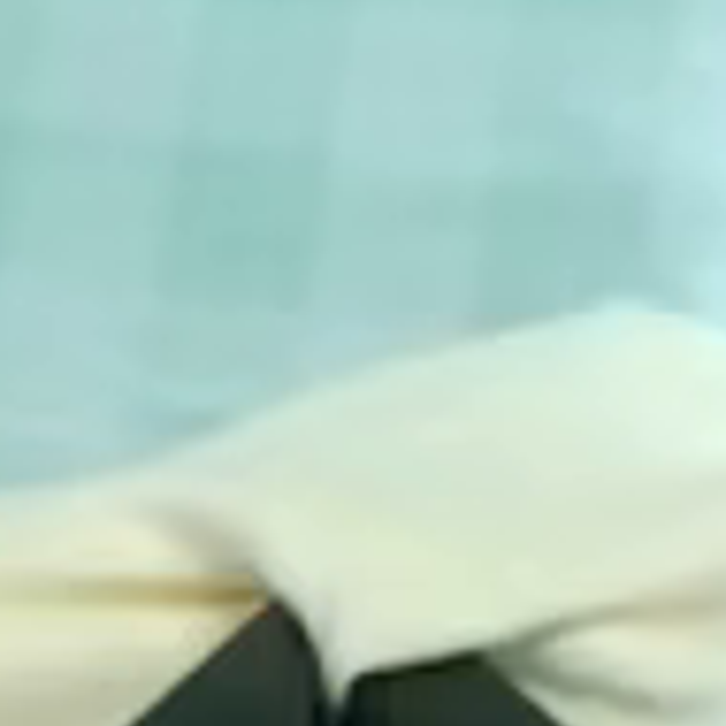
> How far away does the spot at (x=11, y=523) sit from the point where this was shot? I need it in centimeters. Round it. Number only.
42
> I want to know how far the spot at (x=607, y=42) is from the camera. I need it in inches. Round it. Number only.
17
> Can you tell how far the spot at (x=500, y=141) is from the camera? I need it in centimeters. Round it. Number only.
42
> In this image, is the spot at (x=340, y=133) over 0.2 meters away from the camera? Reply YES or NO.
YES
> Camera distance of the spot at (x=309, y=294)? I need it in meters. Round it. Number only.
0.42
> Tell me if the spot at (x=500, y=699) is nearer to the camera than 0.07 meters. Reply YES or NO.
NO
